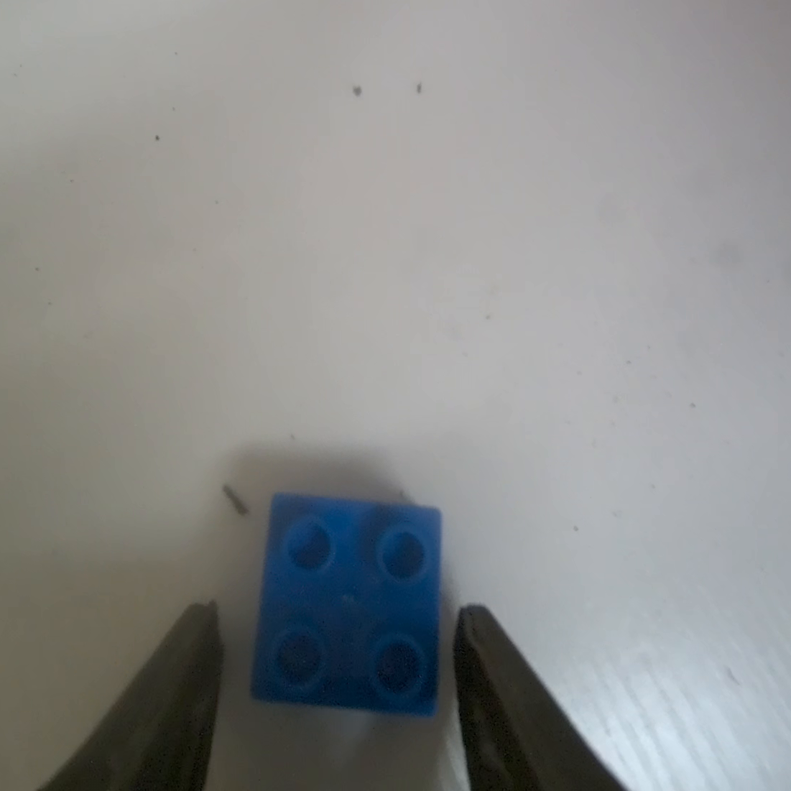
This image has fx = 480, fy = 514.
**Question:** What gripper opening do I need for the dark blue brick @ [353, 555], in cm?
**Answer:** 3.1

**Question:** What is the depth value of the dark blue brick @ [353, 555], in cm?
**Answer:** 8.6

